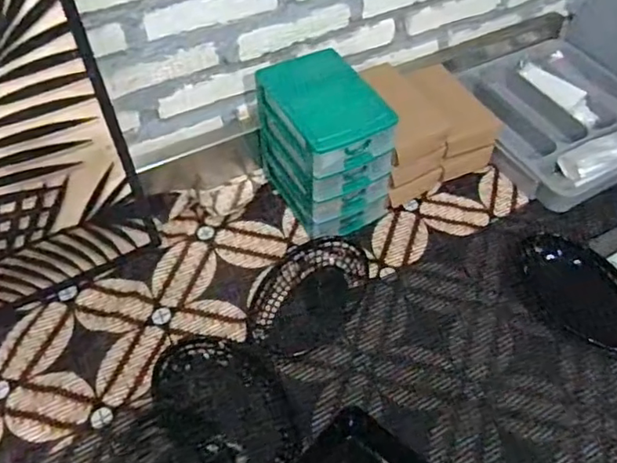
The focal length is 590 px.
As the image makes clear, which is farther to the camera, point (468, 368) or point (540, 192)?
point (540, 192)

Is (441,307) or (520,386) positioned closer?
(520,386)

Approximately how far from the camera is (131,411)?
745 mm

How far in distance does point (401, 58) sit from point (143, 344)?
62.8cm

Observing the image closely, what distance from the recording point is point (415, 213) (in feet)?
3.091

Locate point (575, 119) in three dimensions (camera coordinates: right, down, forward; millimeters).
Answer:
(472, -198, 994)

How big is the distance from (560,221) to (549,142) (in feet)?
0.514

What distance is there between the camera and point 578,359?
2.482ft

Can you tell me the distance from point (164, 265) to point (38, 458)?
289 mm

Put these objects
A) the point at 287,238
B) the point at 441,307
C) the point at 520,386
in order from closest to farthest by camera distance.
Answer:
the point at 520,386 → the point at 441,307 → the point at 287,238

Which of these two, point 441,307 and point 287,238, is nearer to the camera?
point 441,307

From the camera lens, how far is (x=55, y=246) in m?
0.823

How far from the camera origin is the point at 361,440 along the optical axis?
0.704m

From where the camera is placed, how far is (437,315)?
82.0 cm

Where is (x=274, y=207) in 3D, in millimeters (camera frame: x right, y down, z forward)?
(-51, -39, 945)

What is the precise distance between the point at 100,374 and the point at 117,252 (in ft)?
0.579

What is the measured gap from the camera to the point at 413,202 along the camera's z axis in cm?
95.5

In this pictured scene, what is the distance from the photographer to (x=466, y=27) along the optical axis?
1038 mm

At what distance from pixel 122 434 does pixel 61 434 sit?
0.238 feet

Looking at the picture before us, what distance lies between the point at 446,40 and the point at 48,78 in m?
0.670

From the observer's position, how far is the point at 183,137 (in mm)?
904

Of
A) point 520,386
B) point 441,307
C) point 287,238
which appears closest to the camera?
point 520,386

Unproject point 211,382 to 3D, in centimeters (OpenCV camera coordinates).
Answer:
(-11.8, 18.7, 74.6)
